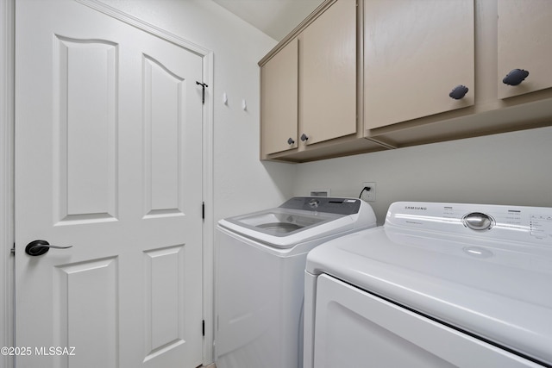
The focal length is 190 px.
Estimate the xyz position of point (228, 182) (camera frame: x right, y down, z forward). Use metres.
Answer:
(-0.35, -0.01, 1.46)

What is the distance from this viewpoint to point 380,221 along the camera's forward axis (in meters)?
1.29

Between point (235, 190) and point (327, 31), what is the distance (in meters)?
1.16

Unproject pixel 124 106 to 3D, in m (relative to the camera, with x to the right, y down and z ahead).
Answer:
(-0.84, -0.43, 1.08)

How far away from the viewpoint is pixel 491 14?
2.10ft

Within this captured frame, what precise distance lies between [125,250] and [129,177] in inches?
16.1

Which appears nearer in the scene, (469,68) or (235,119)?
(469,68)

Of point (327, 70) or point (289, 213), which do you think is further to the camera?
point (289, 213)

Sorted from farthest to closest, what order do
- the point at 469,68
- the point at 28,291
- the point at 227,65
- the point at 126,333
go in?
the point at 227,65 > the point at 126,333 > the point at 28,291 > the point at 469,68

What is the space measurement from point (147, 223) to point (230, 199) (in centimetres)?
54

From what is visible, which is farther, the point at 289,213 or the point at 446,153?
the point at 289,213

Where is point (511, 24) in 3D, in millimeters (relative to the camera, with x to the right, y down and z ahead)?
(725, -490, 597)

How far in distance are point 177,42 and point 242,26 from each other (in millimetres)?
581

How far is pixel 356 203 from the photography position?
1092mm

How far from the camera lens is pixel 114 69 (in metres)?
1.06

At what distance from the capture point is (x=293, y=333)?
2.32 ft

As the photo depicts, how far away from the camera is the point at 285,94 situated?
4.54ft

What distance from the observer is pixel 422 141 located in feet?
3.56

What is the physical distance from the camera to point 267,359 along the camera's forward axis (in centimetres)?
77

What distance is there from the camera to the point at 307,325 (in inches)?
25.1

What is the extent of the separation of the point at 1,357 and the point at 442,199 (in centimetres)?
216

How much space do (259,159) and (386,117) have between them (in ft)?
3.29

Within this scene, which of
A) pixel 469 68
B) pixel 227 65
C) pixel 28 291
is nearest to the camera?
pixel 469 68
